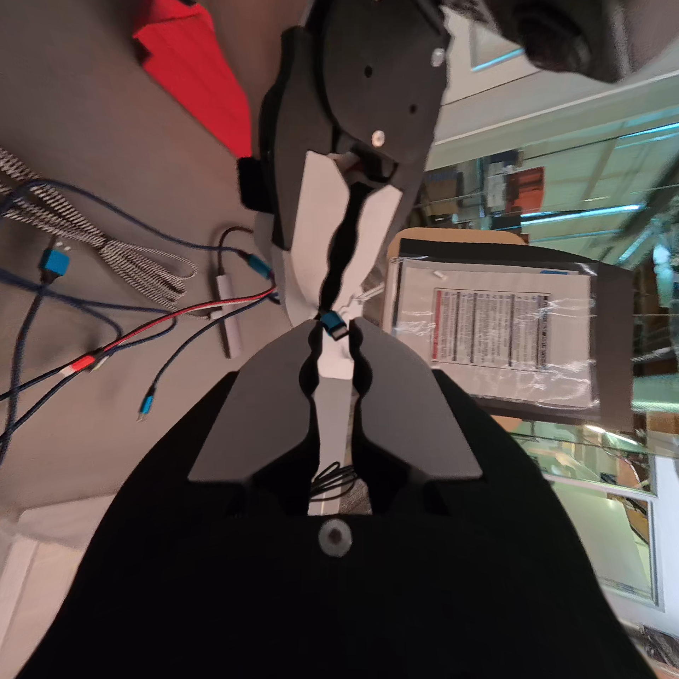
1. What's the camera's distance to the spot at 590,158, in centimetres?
Close to 350.0 cm.
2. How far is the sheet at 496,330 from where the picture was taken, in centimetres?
About 46.1 cm.
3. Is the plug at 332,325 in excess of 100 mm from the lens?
yep
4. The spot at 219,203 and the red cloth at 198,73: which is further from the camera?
That would be the spot at 219,203.
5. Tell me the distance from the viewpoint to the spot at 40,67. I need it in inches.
It's roughly 8.3 in from the lens.
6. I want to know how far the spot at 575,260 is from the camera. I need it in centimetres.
The depth is 46.4 cm.
